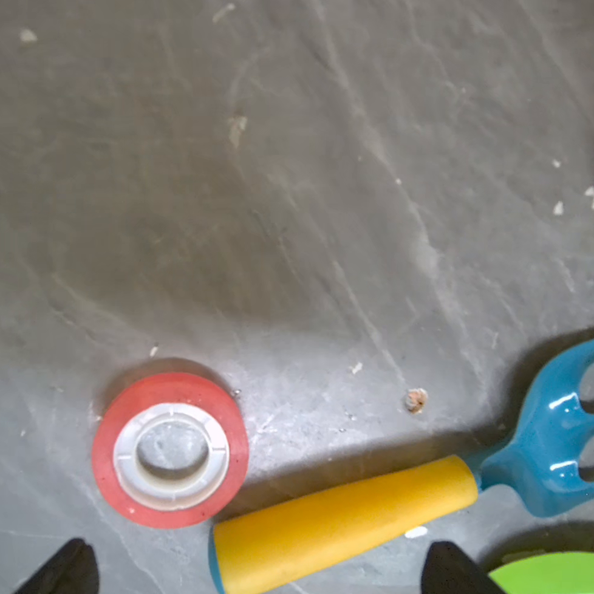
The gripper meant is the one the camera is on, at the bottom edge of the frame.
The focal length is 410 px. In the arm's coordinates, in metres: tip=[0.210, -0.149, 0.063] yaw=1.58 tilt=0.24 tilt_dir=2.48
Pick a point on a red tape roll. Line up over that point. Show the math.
Red tape roll: pixel (180, 388)
Spot straight below the gripper: (231, 442)
Error right in the image ≈ -0.017 m
Error up in the image ≈ 0.019 m
Image right, in the arm's axes = (cos(yaw), sin(yaw)) = (cos(1.58), sin(1.58)) = (-0.009, 1.000)
Image up, in the arm's axes = (-sin(yaw), cos(yaw)) = (-1.000, -0.009)
Move = error right × image right + error up × image up = -0.017 × (-0.009, 1.000) + 0.019 × (-1.000, -0.009) = (-0.019, -0.017) m
New position = tip + move = (0.210, -0.149) + (-0.019, -0.017) = (0.191, -0.166) m
Distance to move = √((-0.019)² + (-0.017)²) = 0.025 m
Lined up to begin with (within 0.02 m)? 0.025 ≥ 0.02, so no
